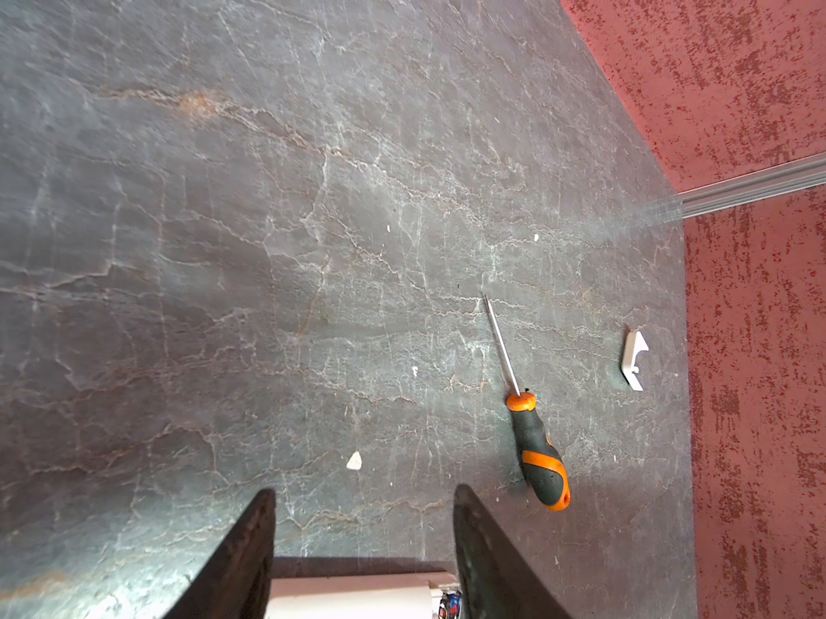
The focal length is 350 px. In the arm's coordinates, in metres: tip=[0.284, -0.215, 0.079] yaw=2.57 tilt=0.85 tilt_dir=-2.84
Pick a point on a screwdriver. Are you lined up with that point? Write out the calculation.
Screwdriver: pixel (541, 465)
Spot straight below the gripper: (263, 454)
Offset right in the image ~ 0.194 m
Offset up in the image ~ -0.031 m
Image right, in the arm's axes = (cos(yaw), sin(yaw)) = (cos(2.57), sin(2.57)) = (-0.841, 0.541)
Image up, in the arm's axes = (-sin(yaw), cos(yaw)) = (-0.541, -0.841)
Move = offset right * image right + offset up * image up = 0.194 * (-0.841, 0.541) + (-0.031) * (-0.541, -0.841) = (-0.146, 0.131) m
Goal = tip + move = (0.284, -0.215) + (-0.146, 0.131) = (0.138, -0.084) m
Distance to move = sqrt((-0.146)**2 + 0.131**2) = 0.196 m
Lined up (within 0.02 m)? 0.196 >= 0.02, so no
